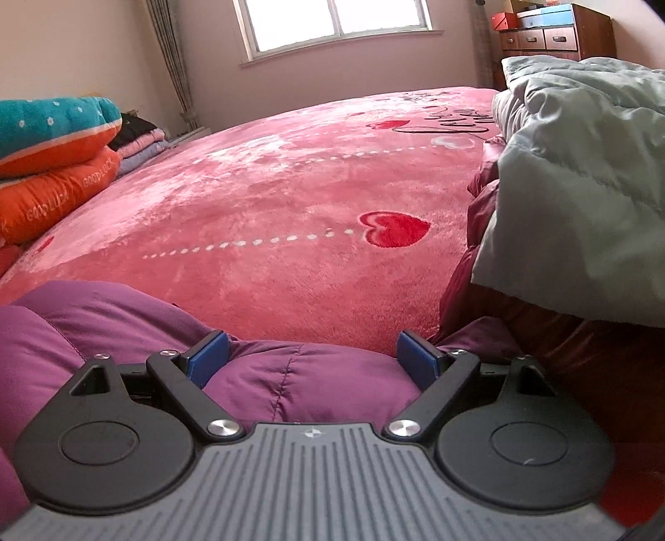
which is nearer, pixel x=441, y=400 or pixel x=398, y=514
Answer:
Pixel x=398, y=514.
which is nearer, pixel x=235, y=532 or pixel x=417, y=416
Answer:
Pixel x=235, y=532.
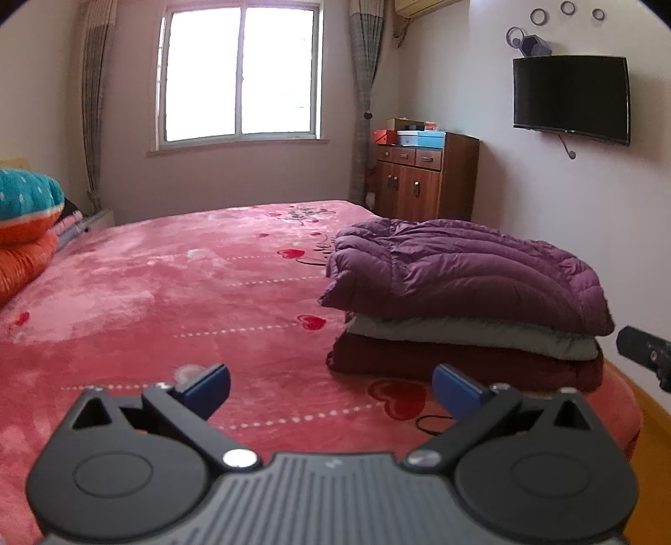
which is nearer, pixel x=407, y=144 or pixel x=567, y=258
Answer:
Pixel x=567, y=258.
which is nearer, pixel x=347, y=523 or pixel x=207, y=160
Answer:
Pixel x=347, y=523.
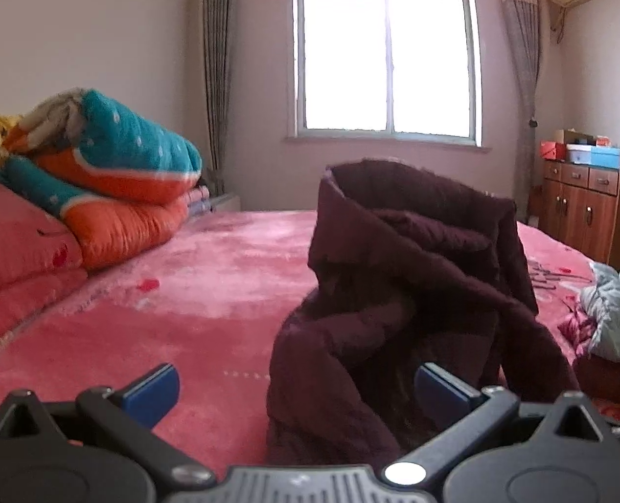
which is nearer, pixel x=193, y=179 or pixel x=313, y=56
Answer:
Pixel x=193, y=179.
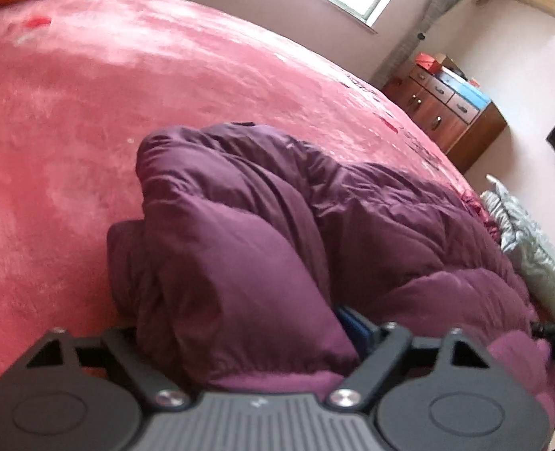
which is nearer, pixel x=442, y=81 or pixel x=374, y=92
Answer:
Pixel x=374, y=92.
